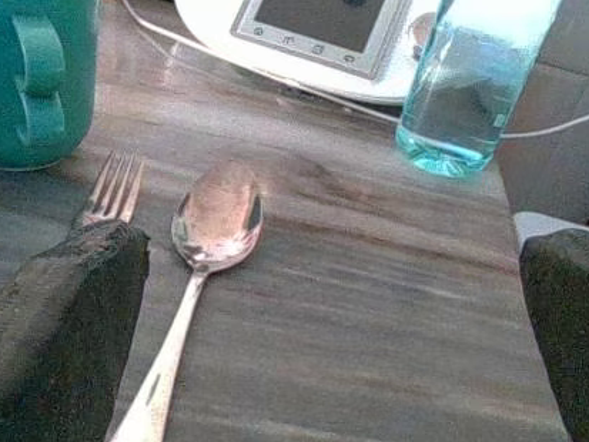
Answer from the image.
Q1. What distance separates the surface at <140, 39> from the camera? No need to be exact. Spell it out.
A1. twenty inches

Q2. Say which is more distant from the camera: the surface at <347, 134> or the surface at <544, 245>.
A2. the surface at <347, 134>

Q3. Which is at a greater distance from the camera, the surface at <572, 379> or the surface at <475, 424>?
A3. the surface at <475, 424>

